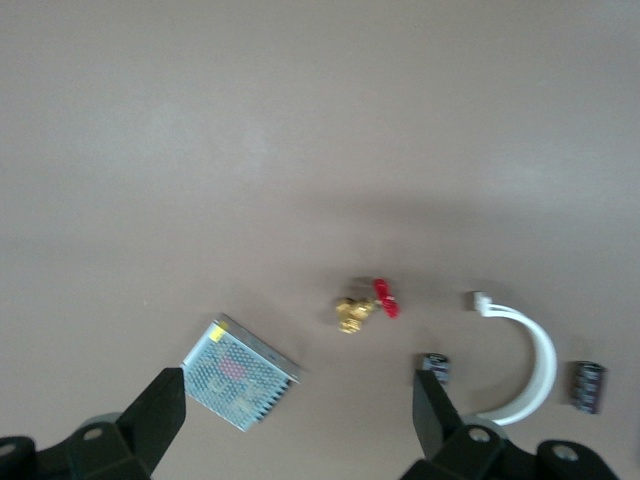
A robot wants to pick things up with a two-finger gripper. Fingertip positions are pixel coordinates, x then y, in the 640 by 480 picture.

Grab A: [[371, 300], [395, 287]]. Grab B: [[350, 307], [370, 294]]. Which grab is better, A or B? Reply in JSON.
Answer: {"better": "A", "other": "misses"}

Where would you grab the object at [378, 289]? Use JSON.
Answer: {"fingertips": [[370, 300], [396, 287]]}

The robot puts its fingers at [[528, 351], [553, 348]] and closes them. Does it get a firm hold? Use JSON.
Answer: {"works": true}

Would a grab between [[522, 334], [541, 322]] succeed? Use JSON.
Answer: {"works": true}

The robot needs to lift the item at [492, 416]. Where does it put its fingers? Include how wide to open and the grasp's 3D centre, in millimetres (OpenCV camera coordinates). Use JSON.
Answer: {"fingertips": [[522, 357], [560, 357]], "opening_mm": 52, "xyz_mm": [292, 151, 513]}

